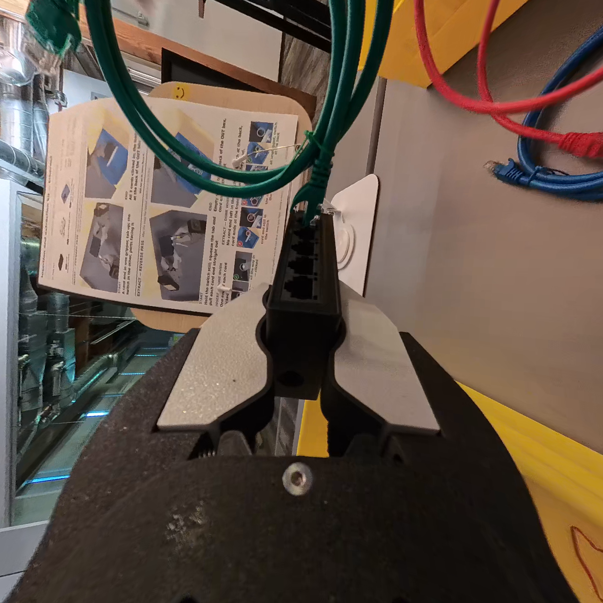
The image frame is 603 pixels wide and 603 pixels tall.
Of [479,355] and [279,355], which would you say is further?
[479,355]

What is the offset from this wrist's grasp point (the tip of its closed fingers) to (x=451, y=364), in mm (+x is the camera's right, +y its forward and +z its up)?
(154, 115, -73)

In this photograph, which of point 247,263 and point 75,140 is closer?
point 247,263

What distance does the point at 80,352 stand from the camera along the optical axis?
460.4 centimetres

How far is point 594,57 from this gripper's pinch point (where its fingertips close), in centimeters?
26.7

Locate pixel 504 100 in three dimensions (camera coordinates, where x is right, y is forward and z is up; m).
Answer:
(0.186, 0.232, 0.185)

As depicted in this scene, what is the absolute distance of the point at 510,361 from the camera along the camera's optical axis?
0.689 ft

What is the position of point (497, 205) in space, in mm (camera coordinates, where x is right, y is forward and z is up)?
(178, 230, 87)

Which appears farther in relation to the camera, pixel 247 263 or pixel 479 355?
pixel 247 263

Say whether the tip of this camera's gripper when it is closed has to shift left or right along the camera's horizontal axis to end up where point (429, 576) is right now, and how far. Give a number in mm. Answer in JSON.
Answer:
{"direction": "right", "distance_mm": 21}

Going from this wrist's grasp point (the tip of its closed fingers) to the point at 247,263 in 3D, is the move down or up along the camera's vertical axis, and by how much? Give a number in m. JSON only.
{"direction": "up", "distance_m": 0.045}

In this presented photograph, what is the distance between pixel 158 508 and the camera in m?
0.045

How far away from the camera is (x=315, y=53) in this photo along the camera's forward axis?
112.36 inches

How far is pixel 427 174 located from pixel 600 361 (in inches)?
9.69

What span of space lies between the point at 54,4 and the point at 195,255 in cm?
26.5

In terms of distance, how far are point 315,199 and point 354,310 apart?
5.7 cm

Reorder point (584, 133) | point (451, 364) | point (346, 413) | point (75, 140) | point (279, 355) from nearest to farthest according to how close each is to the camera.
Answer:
point (346, 413), point (279, 355), point (584, 133), point (451, 364), point (75, 140)

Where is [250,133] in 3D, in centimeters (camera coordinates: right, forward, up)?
(-7.0, 34.5, 22.9)

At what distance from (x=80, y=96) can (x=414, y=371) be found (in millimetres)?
4678

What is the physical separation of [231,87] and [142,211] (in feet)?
2.167

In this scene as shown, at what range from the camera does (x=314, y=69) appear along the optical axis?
283.8 cm

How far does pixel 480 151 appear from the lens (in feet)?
0.816

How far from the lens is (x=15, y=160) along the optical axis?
83.23 inches

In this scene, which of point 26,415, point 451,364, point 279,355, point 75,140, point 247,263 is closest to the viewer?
point 279,355

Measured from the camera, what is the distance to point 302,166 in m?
0.116

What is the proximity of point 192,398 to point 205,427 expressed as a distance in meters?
0.010

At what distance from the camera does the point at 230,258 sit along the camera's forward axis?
35.9cm
